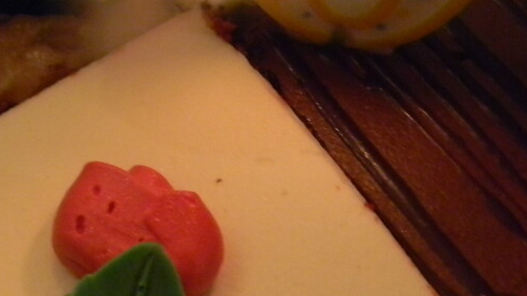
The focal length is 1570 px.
What's the span of the red strawberry icing decoration seen at (x=135, y=220) along its longest direction?
approximately 3cm
How much distance separates the camera from the red strawberry icing decoration seen at (x=135, y=220)?
approximately 27cm
